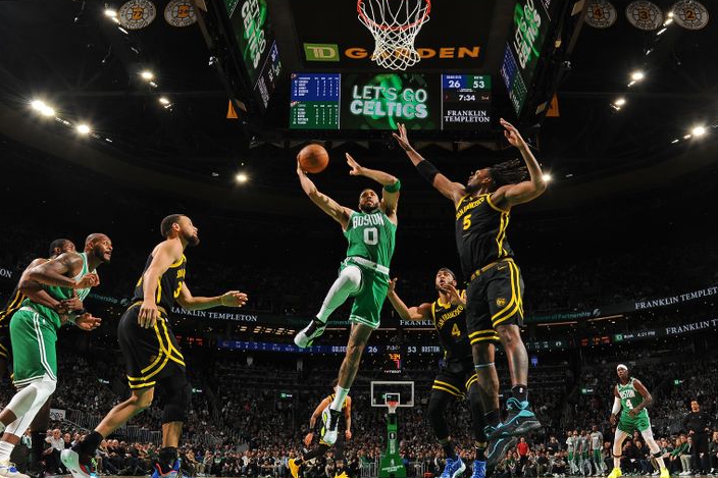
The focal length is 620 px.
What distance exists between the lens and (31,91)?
20.7 m

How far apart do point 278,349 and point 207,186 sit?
10297mm

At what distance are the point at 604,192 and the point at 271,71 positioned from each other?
75.8ft

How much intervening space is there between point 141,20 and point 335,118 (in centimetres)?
619

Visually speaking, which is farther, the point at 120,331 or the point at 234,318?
the point at 234,318

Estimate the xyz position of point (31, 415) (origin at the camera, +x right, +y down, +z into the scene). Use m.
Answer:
(-2.94, 1.58, 5.72)

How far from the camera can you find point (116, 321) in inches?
1215

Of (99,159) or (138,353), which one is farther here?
(99,159)

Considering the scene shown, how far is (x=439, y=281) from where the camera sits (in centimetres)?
755

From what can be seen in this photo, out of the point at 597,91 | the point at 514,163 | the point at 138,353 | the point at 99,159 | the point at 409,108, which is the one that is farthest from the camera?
the point at 99,159

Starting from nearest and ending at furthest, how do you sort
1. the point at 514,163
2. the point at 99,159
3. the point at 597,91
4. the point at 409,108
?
the point at 514,163 < the point at 409,108 < the point at 597,91 < the point at 99,159

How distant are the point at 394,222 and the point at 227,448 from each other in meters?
22.2

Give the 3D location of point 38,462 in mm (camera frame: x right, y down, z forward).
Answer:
(-3453, 2404, 6869)

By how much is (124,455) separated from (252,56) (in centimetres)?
1262

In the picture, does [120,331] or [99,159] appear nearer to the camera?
[120,331]

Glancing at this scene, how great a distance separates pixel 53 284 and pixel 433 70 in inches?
310

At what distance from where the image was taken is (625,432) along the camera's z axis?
1226 cm

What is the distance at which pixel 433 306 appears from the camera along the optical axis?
8.41m

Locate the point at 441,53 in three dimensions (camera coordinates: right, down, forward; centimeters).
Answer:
(155, -349, 1165)

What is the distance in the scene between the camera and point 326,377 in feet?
114

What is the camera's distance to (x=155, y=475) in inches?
210

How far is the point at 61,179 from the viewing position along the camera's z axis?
27.3 m

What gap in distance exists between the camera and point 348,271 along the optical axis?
19.3 feet
